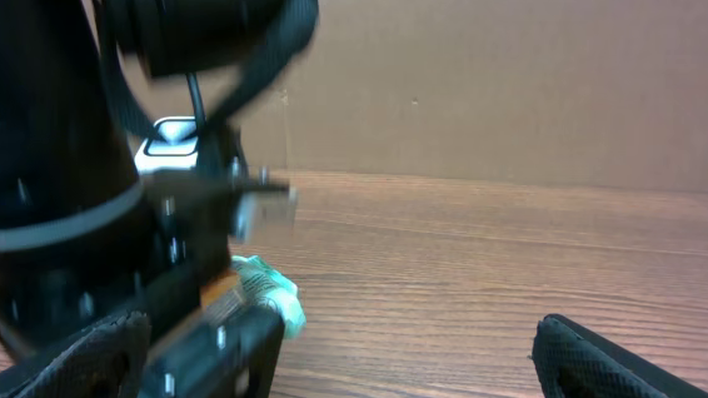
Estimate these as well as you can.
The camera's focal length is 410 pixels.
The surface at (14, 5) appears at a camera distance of one hundred one millimetres.
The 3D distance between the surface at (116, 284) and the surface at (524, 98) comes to five hundred fifty-six millimetres.
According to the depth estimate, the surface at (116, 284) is one hundred thirty-three millimetres from the camera.
